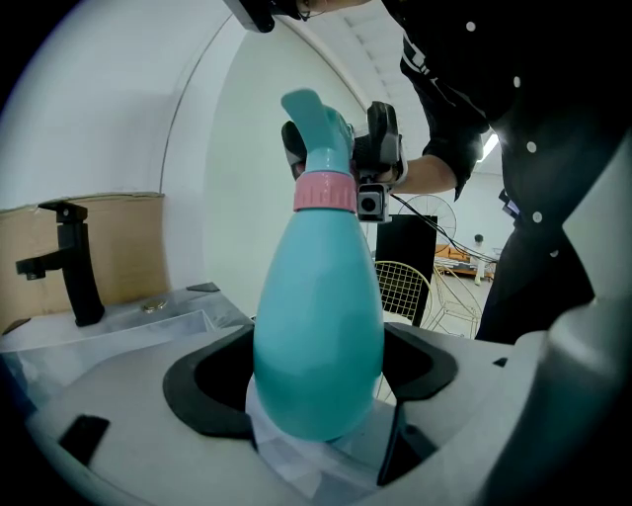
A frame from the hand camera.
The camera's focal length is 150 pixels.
What distance is there between the point at column 391, row 271 and the teal plastic spray bottle at column 322, row 325? [inches]
=> 39.3 inches or so.
Now find how far the pink collar at column 326, row 191 is from the point at column 288, row 276. [inches]
=> About 1.9 inches.
Distance of the teal plastic spray bottle at column 322, row 325 from the lens? [inches]
=> Roughly 2.5 inches from the viewpoint.
